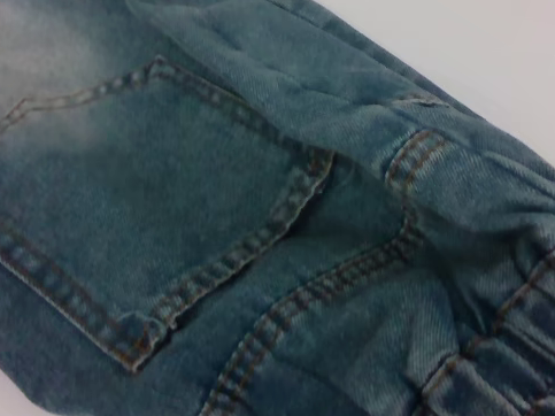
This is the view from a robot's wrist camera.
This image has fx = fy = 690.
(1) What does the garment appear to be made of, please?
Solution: Denim fabric.
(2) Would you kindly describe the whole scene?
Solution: A blue garment with a faded look lies on a pale, plain surface. It has a stitched patch pocket and several seams sewn with brownish thread. The fabric is gathered and wrinkled toward the right side.
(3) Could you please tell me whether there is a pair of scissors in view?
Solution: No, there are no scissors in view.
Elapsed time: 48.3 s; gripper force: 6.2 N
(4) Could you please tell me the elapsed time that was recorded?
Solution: The recorded elapsed time is 48.3 s.
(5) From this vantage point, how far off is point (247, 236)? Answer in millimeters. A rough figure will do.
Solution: 266
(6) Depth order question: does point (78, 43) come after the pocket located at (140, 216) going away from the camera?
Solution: Yep
